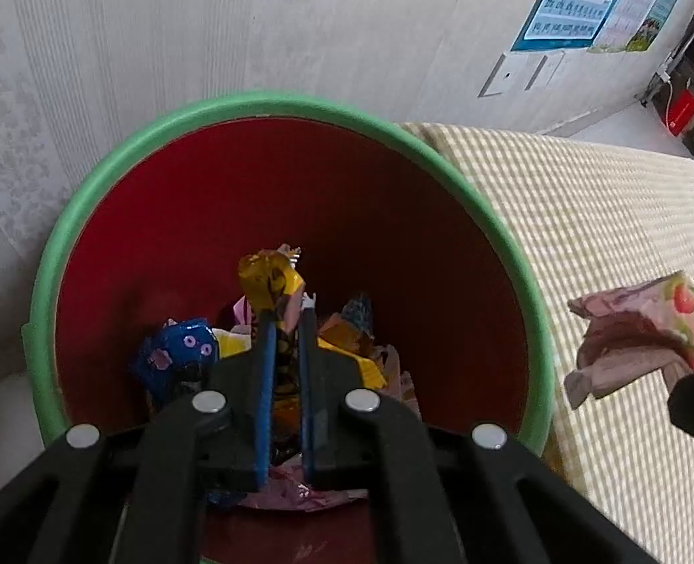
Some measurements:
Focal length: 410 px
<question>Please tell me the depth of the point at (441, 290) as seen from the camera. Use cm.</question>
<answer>26.2 cm</answer>
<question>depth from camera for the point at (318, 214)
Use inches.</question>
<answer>11.1 in</answer>
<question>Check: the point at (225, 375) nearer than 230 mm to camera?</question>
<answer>yes</answer>
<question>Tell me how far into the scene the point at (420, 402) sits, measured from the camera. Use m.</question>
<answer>0.292 m</answer>
